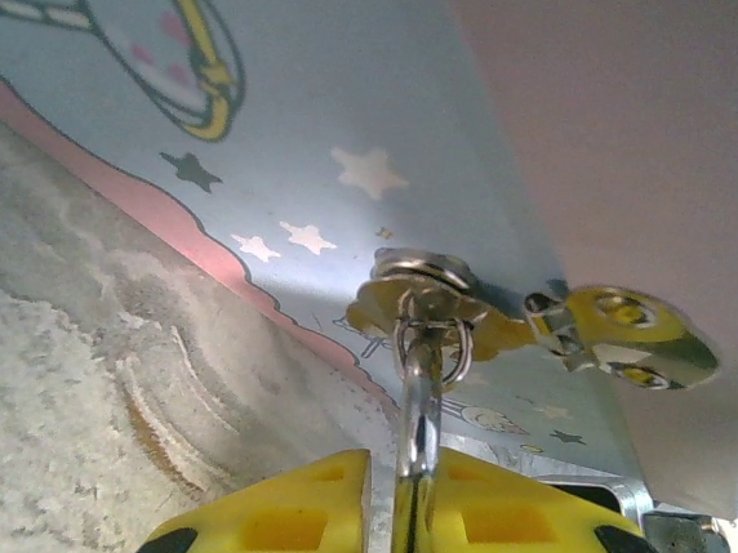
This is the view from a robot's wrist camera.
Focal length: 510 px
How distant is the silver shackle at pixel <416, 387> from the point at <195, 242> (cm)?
3.8 cm

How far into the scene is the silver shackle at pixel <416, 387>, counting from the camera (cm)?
6.5 cm

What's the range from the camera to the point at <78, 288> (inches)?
2.7 in

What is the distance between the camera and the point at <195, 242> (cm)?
7.4 cm

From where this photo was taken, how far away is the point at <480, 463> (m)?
0.080 m

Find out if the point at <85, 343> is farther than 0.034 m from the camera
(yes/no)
yes

